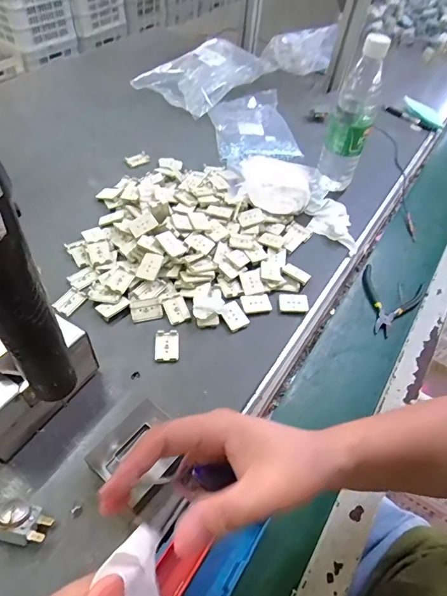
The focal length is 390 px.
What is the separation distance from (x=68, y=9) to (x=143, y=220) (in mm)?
1865

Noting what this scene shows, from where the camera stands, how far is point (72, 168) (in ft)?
2.160

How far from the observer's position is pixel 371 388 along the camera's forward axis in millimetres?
487

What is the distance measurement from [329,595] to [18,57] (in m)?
2.213

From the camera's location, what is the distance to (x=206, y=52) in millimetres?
795

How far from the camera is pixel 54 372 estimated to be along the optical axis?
0.918 ft

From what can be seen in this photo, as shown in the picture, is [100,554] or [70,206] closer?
[100,554]

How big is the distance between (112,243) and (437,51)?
1.145 m

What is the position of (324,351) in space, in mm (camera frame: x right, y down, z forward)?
(135, 72, 524)

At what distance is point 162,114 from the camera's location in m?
0.761

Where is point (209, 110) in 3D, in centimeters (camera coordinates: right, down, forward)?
(-2.8, -37.1, 77.5)

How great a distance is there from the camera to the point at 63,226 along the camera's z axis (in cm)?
56.7

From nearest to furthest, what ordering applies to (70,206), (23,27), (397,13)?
(70,206) < (397,13) < (23,27)

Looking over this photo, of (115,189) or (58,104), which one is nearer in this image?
(115,189)

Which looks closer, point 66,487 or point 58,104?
point 66,487

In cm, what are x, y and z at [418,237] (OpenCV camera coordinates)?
(34.1, -10.5, 68.6)

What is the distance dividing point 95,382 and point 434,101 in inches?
60.19

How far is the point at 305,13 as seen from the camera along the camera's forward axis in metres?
0.895

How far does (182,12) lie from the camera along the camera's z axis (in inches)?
85.42

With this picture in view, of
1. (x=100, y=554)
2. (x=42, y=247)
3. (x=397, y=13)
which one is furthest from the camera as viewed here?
(x=397, y=13)

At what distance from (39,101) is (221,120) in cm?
36.3

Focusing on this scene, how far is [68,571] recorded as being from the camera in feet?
1.059
